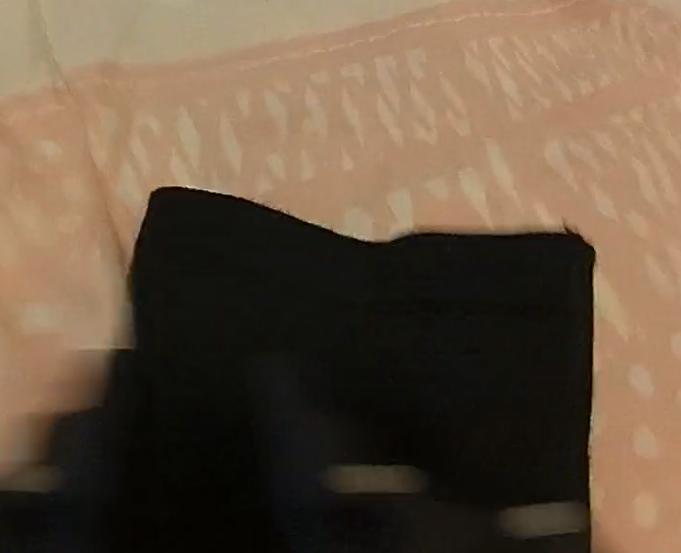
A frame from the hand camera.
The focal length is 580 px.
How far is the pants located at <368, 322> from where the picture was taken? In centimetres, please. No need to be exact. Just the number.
15
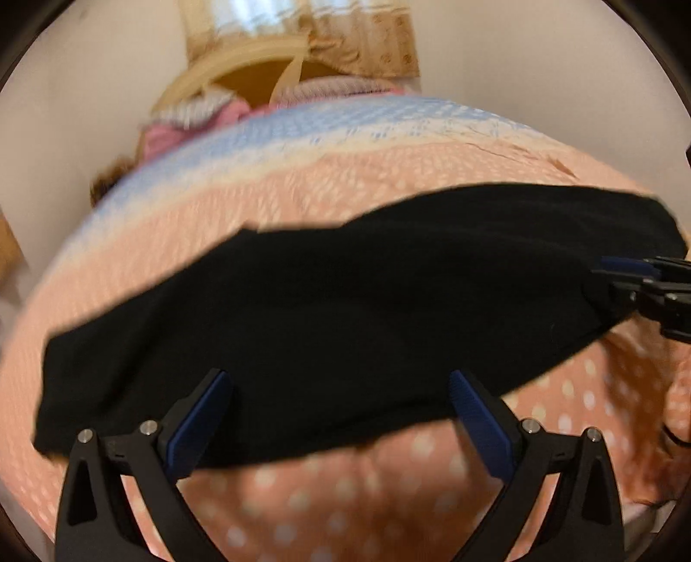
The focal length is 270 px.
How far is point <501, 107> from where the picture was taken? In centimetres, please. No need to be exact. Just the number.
118
